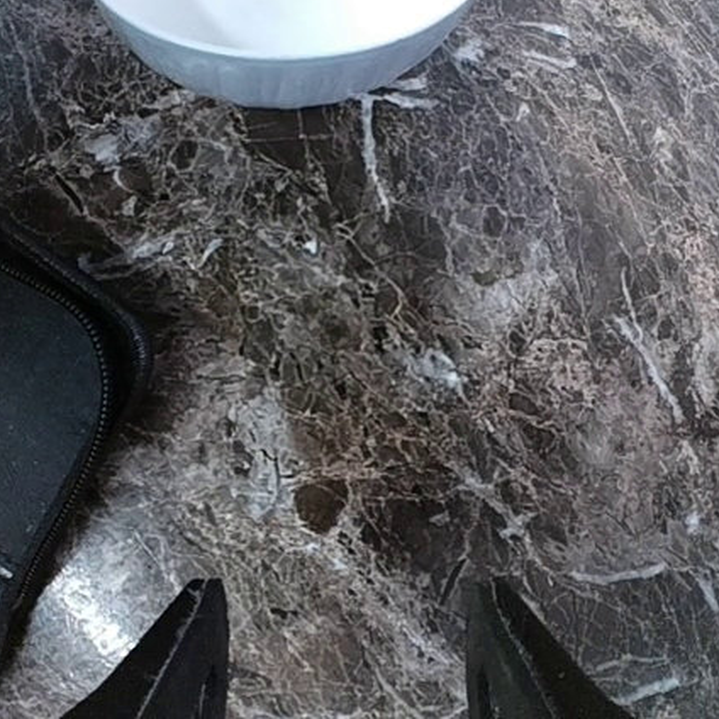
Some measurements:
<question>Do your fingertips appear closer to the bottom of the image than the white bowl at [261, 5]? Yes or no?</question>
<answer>Yes.</answer>
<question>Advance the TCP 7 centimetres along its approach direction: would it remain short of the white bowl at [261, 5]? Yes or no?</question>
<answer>yes</answer>
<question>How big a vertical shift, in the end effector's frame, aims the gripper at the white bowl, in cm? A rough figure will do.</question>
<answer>To bring the jaws onto the white bowl vertically in the wrist view, the gripper should travel 11 centimetres up.</answer>
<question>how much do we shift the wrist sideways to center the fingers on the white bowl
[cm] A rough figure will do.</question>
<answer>The lateral offset of the white bowl from the gripper fingertips is 3 centimetres left.</answer>
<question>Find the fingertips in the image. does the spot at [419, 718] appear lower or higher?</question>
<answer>In the image, the spot at [419, 718] appears lower than the fingertips.</answer>
